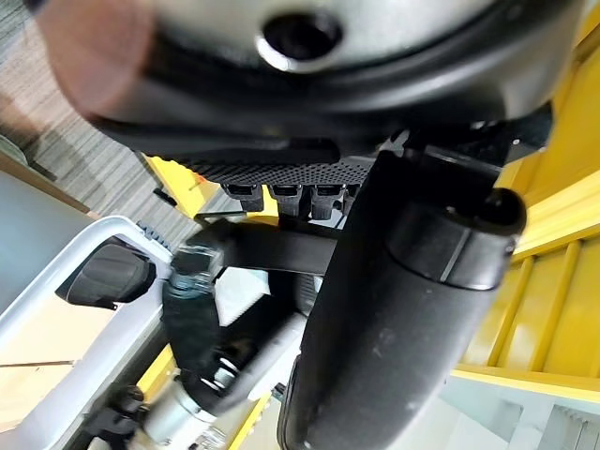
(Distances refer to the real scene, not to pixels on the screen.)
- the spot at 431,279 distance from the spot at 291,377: 75 mm
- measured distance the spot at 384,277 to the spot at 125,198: 1256 mm
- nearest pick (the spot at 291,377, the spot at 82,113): the spot at 82,113
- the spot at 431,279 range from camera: 65 mm
